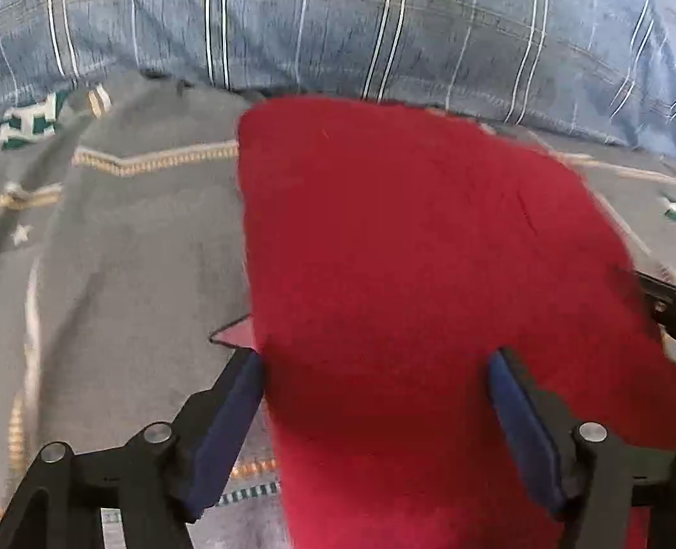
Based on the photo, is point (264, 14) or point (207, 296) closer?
point (207, 296)

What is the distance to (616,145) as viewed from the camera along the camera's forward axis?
1.304 ft

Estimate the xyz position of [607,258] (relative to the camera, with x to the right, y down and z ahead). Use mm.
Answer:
(123, -6, 149)

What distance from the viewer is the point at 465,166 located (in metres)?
0.167

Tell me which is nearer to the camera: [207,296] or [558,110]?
[207,296]

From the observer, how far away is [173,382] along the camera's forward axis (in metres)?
0.154

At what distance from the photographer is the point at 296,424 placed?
4.20 inches

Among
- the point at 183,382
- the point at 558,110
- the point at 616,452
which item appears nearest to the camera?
the point at 616,452

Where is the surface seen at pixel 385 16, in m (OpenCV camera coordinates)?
(0.037, -0.222, 0.284)

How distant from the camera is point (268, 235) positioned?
14.0 centimetres

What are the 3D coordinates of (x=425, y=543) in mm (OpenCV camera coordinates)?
(22, 75, 88)

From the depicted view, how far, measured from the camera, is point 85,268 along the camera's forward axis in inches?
6.69

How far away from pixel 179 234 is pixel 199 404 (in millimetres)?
136

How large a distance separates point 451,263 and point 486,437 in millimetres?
61

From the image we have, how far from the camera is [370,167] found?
0.159 m

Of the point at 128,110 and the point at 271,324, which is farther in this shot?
the point at 128,110

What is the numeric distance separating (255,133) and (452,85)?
255 mm

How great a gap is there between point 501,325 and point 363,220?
0.203 feet

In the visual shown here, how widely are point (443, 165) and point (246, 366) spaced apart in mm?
120

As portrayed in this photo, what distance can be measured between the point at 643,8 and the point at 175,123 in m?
0.518

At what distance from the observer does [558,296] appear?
0.133 metres

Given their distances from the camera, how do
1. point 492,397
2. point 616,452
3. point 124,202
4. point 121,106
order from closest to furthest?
point 616,452 → point 492,397 → point 124,202 → point 121,106

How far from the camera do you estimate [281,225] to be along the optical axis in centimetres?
14.1
